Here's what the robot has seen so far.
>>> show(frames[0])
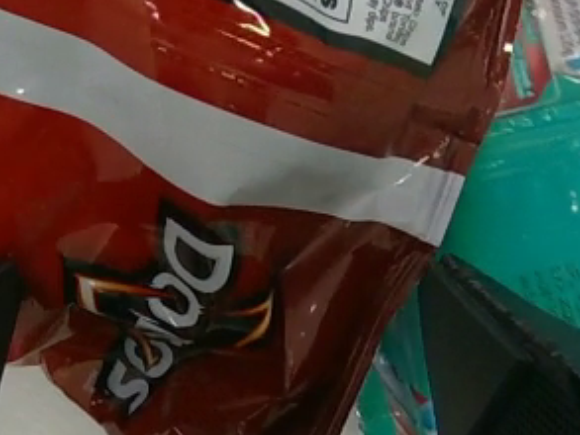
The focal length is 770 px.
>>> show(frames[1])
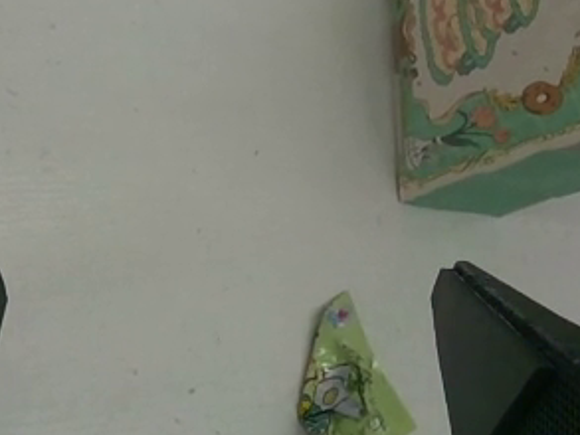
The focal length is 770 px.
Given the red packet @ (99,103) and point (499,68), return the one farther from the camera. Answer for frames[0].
point (499,68)
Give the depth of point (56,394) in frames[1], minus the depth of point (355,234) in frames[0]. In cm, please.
20.3
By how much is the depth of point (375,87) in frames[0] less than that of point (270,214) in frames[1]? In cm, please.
30.9
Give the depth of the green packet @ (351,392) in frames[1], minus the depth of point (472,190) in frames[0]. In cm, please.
26.7
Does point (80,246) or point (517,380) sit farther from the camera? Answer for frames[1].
point (80,246)
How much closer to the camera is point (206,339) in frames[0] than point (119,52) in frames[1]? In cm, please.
24.9
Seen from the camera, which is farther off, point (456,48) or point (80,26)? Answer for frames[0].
point (456,48)
